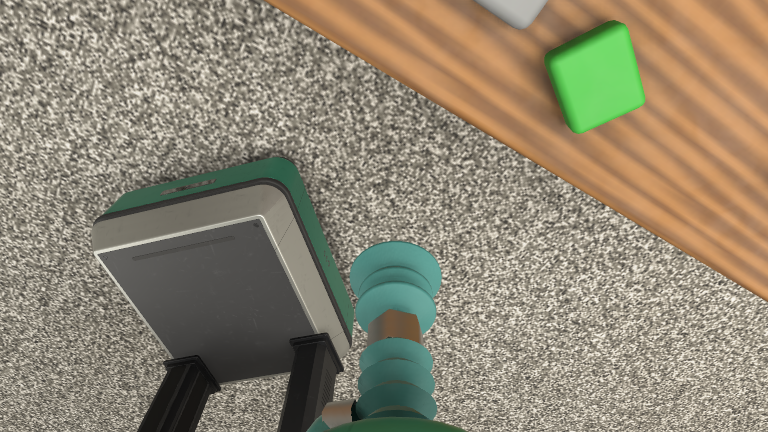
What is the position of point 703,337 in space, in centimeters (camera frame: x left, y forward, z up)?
(-101.8, 145.0, -38.7)

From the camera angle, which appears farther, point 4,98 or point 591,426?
point 591,426

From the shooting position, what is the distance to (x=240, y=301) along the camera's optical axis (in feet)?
3.500

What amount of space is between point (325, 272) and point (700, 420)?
1547 millimetres

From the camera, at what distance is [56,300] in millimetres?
1419

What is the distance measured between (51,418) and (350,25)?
6.967 ft

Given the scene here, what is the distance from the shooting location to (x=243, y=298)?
106.1 centimetres

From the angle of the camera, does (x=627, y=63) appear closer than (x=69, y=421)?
Yes

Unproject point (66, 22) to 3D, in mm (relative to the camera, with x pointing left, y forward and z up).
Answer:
(684, 981, 417)

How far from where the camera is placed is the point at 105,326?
58.13 inches

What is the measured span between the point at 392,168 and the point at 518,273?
500 mm

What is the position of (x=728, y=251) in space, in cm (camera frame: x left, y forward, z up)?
(-29.4, 38.9, -3.0)

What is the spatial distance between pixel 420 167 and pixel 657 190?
806 mm

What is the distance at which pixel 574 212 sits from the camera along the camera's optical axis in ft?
3.974

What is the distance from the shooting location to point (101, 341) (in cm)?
151.5

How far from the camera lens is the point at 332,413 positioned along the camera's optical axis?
0.089 m

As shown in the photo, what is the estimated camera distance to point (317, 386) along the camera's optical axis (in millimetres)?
1015

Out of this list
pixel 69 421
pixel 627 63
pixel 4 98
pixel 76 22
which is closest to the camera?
pixel 627 63

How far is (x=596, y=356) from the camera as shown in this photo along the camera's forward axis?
150.7 cm

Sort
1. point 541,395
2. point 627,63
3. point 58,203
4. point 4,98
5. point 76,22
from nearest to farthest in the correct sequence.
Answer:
point 627,63 → point 76,22 → point 4,98 → point 58,203 → point 541,395

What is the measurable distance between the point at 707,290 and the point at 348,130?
1.153m

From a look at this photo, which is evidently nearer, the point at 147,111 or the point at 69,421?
the point at 147,111

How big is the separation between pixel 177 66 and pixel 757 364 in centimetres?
195.9
